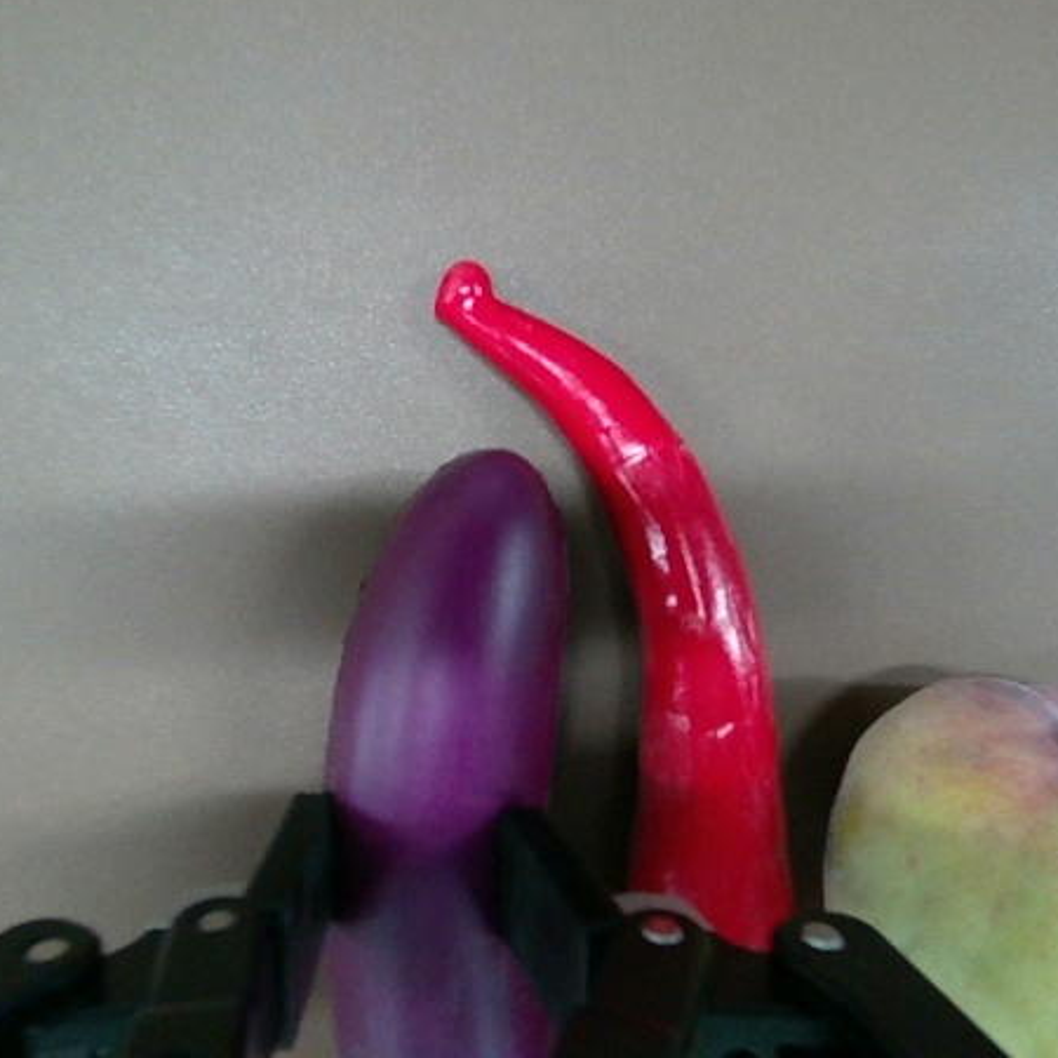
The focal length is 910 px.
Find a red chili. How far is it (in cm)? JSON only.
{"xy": [711, 824], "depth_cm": 16.2}
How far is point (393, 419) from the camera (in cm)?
17.8
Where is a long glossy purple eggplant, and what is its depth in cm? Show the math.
Position in the image: (450, 680)
Endpoints: (327, 750), (551, 759)
Size in pixels = sqrt((551 - 327)^2 + (759 - 750)^2) = 224 px
True size: about 3.6 cm
Distance from the camera = focal length * true size / size in pixels = 910 * 3.6 / 224 = 14.6 cm
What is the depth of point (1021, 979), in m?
0.128
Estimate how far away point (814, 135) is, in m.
0.182
